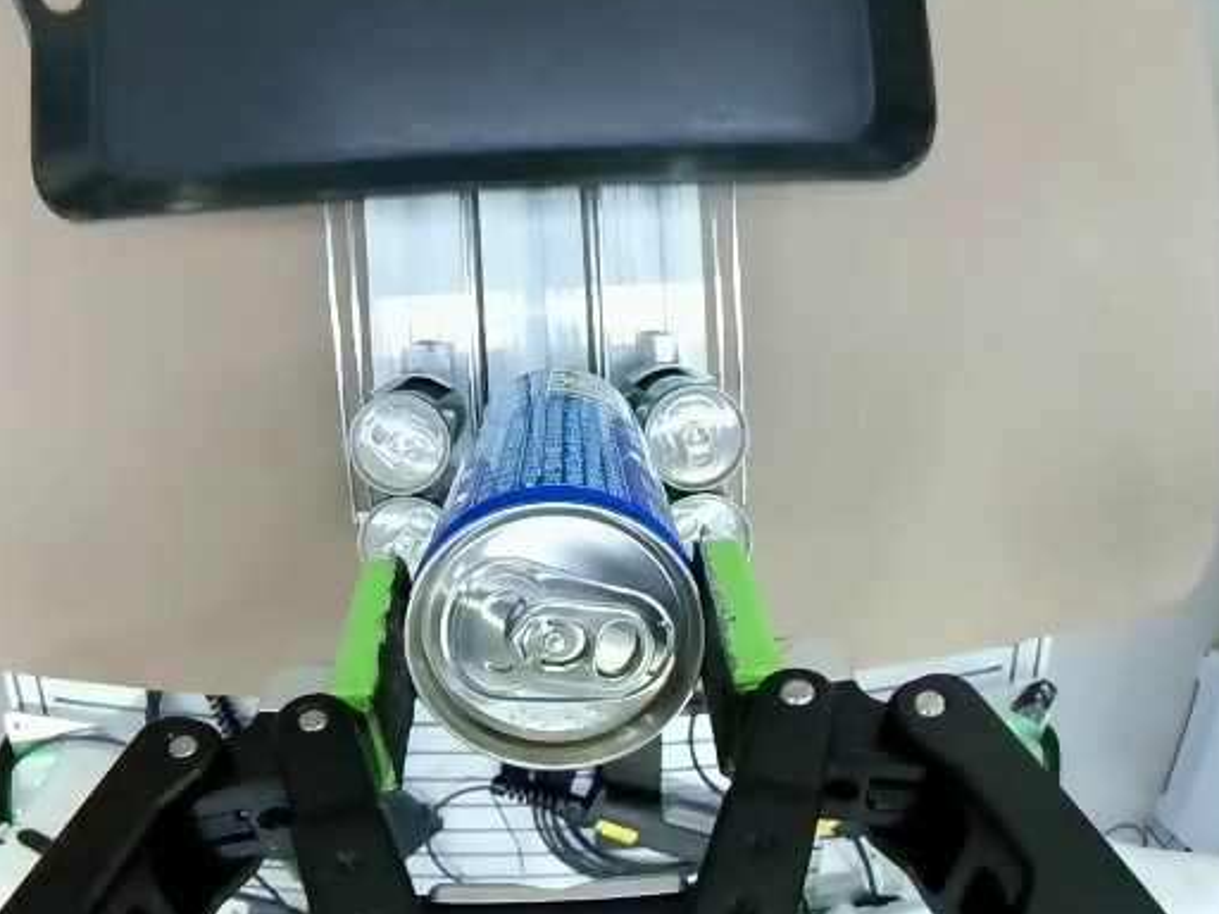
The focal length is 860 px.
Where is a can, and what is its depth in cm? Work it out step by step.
Pixel: (553, 631)
Opposite edges: (408, 621), (675, 532)
Span in the image = √((675 - 408)² + (621 - 532)²) = 281 px
True span ≈ 4.6 cm
Distance from the camera = focal length · true span / span in the image = 860 · 4.6 / 281 = 14.1 cm
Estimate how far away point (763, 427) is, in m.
0.548
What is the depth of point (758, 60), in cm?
39.4
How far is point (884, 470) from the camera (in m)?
0.546
